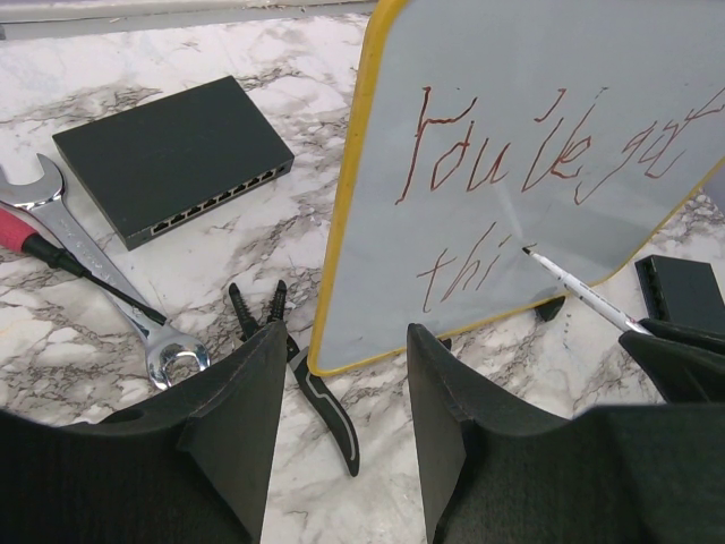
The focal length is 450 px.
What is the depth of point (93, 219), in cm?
34.3
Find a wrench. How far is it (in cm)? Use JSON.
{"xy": [39, 198], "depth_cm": 32.9}
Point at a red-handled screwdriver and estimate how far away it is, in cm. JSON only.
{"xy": [18, 237], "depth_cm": 30.5}
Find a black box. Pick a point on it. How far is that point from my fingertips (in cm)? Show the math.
Where the fingertips would meet: pixel (346, 333), depth ≈ 14.9 cm
Black box: pixel (156, 163), depth ≈ 35.3 cm
Ahead = object depth − fingertip depth = 35.3 − 14.9 = 20.4 cm
Right of the fingertips ≈ -16.1 cm
Down from the fingertips ≈ -11.0 cm
Straight-line distance = √(ahead² + right² + down²) = √(20.4² + (-16.1)² + (-11.0)²) = 28.2 cm
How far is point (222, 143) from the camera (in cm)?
37.9
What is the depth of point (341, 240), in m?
0.213
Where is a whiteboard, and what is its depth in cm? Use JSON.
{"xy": [555, 125], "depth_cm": 21.2}
